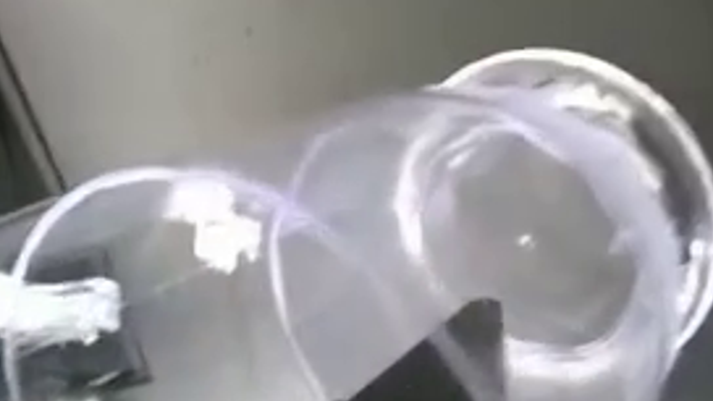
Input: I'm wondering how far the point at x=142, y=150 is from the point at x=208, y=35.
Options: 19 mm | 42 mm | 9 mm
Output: 42 mm
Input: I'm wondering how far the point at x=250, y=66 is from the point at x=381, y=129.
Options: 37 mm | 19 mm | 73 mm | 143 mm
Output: 37 mm
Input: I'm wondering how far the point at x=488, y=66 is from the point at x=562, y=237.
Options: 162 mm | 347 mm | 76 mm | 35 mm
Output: 35 mm
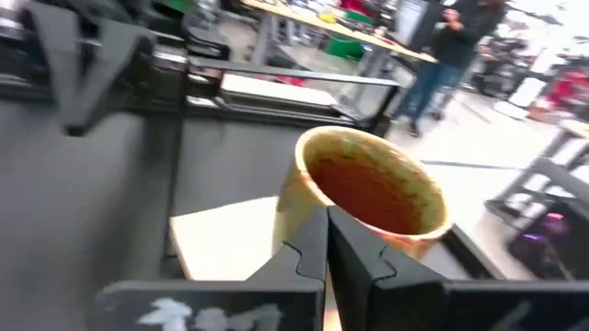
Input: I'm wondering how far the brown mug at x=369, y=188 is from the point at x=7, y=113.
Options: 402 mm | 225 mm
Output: 402 mm
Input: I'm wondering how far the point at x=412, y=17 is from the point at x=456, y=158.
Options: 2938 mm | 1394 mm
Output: 1394 mm
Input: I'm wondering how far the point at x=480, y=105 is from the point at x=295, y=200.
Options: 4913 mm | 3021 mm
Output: 4913 mm
